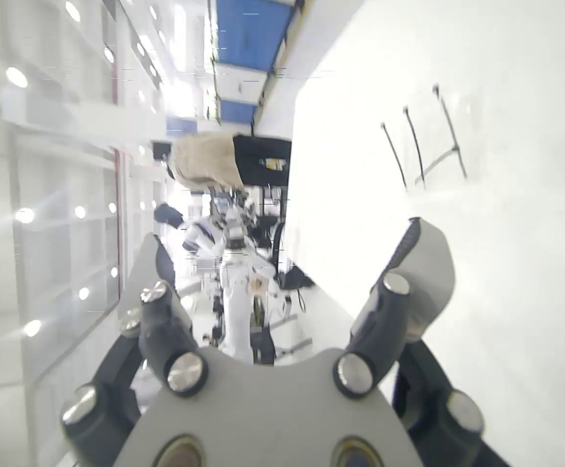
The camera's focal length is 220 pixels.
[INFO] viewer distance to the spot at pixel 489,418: 0.7 feet
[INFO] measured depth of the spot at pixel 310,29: 6.5 feet
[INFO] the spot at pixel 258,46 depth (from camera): 8.2 feet
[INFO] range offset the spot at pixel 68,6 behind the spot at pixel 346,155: 8.2 feet
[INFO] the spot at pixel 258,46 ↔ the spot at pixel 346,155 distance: 9.8 feet
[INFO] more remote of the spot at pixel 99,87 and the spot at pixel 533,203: The spot at pixel 99,87
